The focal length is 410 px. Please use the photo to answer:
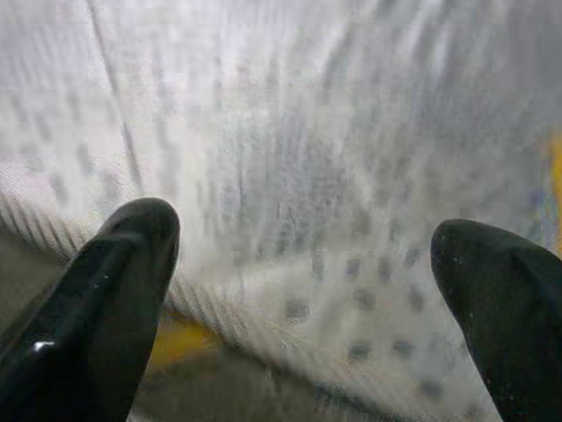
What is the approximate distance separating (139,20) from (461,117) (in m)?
0.206

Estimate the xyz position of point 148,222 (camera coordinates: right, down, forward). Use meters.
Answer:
(-0.028, 0.002, 0.088)

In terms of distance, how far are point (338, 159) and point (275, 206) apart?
47mm

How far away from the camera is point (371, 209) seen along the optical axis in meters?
0.187

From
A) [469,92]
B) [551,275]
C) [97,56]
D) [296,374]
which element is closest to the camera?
[551,275]

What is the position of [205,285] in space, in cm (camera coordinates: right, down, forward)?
(-2.7, 2.7, 15.0)

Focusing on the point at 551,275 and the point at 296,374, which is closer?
the point at 551,275

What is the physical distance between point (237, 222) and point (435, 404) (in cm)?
9.8

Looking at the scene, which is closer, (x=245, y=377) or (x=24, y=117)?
(x=245, y=377)

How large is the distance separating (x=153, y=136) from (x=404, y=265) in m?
0.126

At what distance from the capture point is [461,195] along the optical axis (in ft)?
0.675

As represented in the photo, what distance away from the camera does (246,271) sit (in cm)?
15.6

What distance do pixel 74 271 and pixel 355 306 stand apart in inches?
4.41

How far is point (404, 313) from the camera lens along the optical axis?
0.521 feet

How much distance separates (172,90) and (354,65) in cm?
12.0

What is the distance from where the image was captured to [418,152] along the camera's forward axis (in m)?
0.221

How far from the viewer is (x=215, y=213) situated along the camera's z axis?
0.169 metres

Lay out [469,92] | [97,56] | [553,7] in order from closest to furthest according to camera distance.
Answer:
[97,56], [469,92], [553,7]

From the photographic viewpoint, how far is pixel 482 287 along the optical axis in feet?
0.268

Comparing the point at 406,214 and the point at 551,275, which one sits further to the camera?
the point at 406,214

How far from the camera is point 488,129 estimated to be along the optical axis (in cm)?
25.0

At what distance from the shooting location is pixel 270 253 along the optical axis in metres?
0.163

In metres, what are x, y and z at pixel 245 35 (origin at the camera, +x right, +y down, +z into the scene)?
(-0.023, -0.111, 0.258)
